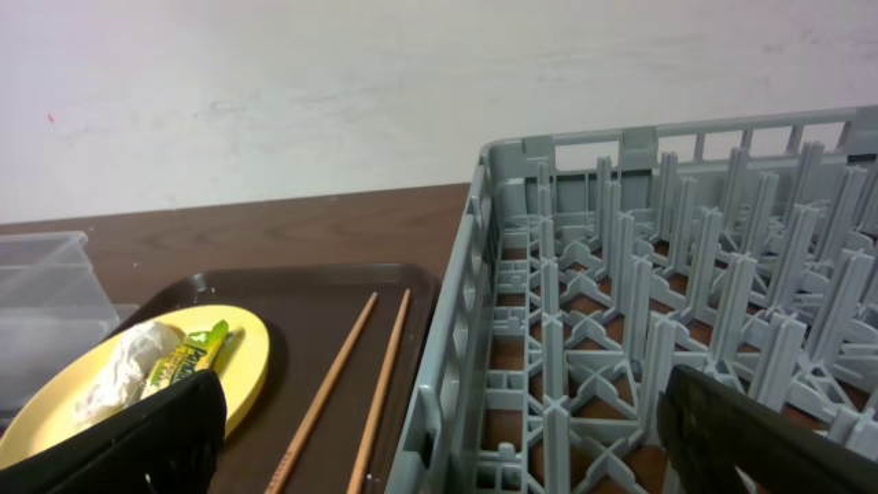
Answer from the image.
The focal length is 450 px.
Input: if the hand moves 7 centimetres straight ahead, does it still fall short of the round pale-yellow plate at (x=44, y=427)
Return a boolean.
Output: true
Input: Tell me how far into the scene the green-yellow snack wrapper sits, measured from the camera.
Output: 36.5 centimetres
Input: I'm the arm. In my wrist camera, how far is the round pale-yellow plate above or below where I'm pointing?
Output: down by 18.9 centimetres
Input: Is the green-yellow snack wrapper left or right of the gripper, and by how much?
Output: left by 20.0 centimetres
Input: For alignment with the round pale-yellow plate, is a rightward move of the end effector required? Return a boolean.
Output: false
